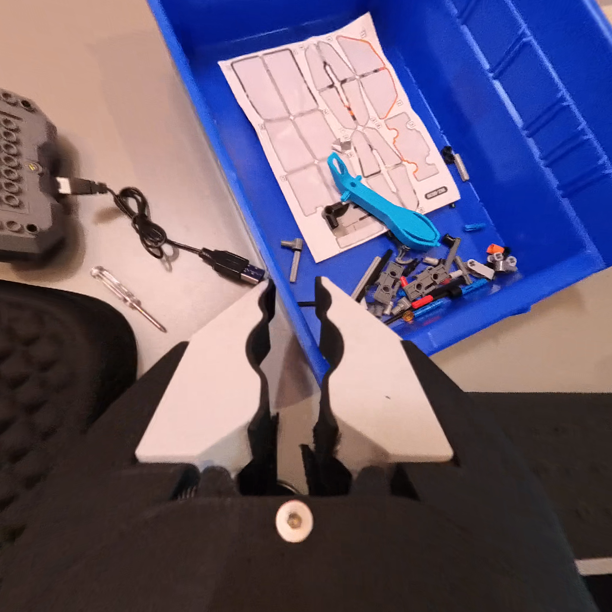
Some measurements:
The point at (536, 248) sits 22.6 centimeters from the camera.
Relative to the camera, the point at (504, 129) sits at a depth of 21.7 centimeters.
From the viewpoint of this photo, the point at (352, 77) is 25.2 centimeters away.
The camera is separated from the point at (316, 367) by 12.5 centimeters.
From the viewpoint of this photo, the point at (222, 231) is 21.7 centimeters away.
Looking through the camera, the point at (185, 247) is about 20.7 centimeters away.
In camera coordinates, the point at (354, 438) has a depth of 6.6 centimeters.
